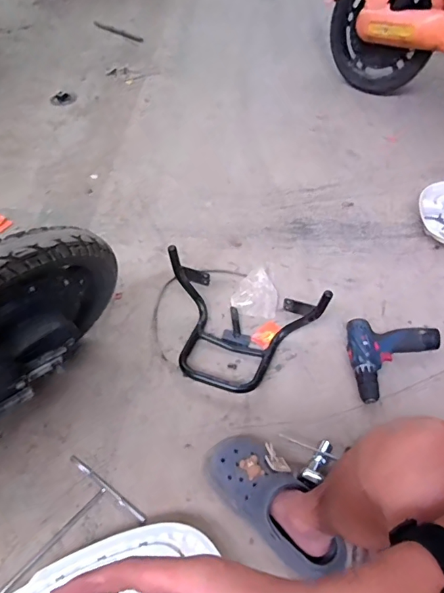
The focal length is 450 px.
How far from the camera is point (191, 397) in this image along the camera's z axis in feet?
2.864

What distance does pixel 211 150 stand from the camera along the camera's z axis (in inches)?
57.52

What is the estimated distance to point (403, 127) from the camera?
1531 millimetres

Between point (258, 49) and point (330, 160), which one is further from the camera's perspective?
point (258, 49)

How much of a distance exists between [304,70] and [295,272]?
1.038m

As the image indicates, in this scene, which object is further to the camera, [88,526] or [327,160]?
[327,160]

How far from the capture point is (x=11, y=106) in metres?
1.576

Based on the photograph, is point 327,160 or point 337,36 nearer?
point 327,160

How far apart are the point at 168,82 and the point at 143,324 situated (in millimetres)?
1099

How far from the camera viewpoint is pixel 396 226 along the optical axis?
120.0 cm

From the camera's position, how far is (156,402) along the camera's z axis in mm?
868

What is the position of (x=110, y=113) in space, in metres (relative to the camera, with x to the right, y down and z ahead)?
(-0.368, -0.602, 1.576)

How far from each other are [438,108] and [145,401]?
1.557 m

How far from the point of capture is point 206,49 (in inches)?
73.66

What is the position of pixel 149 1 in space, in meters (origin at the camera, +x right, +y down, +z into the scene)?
(-0.338, -1.394, 2.288)

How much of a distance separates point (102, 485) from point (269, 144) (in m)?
1.136

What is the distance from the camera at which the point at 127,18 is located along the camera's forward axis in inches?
84.48

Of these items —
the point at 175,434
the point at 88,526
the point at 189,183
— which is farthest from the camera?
the point at 189,183

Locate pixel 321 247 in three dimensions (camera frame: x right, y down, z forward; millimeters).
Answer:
(251, -120, 1142)

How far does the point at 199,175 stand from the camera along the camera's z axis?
4.502 ft

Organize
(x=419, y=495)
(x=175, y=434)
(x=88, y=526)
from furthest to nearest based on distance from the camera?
(x=175, y=434) > (x=88, y=526) > (x=419, y=495)

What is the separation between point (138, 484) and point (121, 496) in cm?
3.3

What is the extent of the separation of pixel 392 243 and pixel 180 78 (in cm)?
106.1
